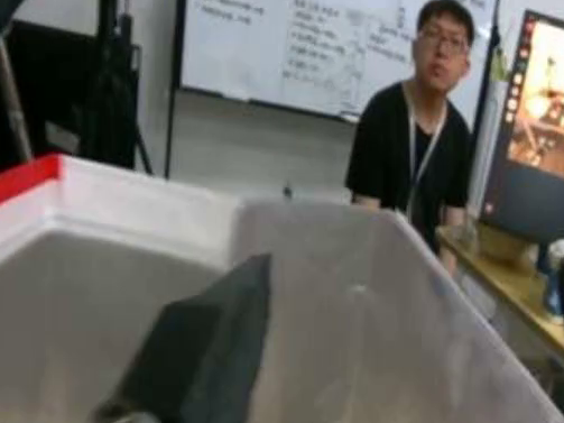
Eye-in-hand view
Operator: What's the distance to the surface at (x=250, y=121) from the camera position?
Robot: Approx. 2.88 m.
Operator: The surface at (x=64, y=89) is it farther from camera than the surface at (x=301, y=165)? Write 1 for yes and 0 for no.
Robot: 0
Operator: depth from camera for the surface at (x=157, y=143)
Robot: Approx. 2.77 m.
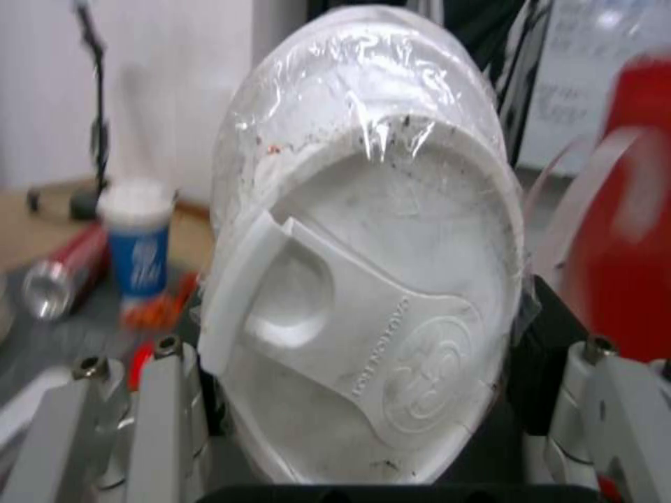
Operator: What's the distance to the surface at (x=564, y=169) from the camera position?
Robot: Approx. 2.40 m.
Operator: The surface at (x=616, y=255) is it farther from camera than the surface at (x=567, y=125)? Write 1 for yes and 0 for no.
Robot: 0
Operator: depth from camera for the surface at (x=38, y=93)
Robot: Approx. 0.96 m.
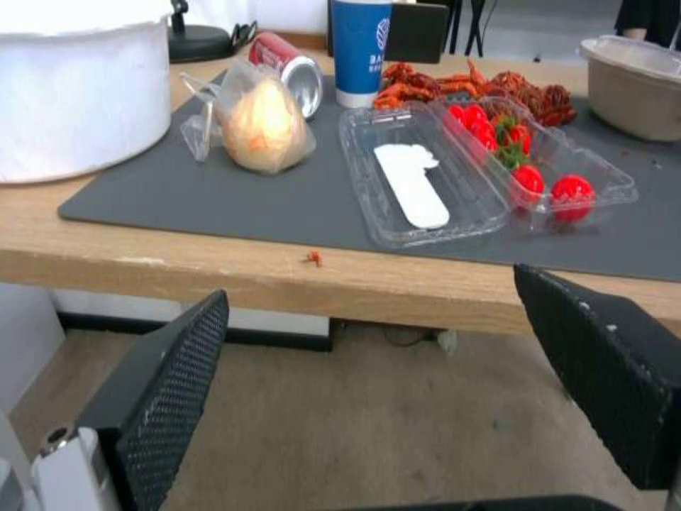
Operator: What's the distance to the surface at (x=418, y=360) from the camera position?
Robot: Approx. 1.18 m.
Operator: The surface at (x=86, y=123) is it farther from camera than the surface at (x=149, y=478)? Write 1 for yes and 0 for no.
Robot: 1
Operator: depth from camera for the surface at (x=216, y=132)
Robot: Approx. 0.34 m.
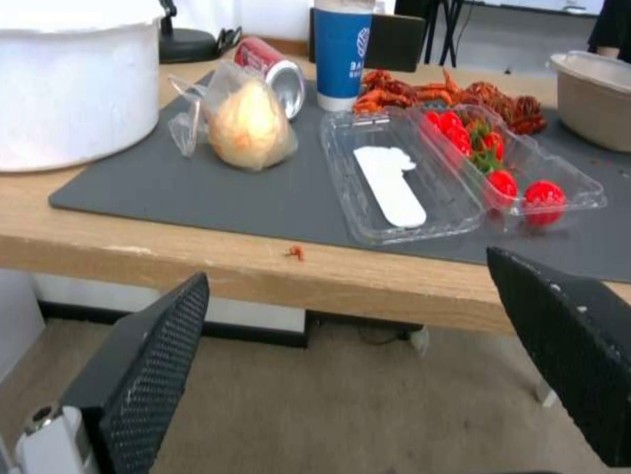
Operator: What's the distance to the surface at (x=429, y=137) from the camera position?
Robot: Approx. 0.35 m.
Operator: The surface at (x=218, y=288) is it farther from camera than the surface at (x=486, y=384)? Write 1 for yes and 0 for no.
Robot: 0
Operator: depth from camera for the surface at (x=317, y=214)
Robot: Approx. 0.27 m.
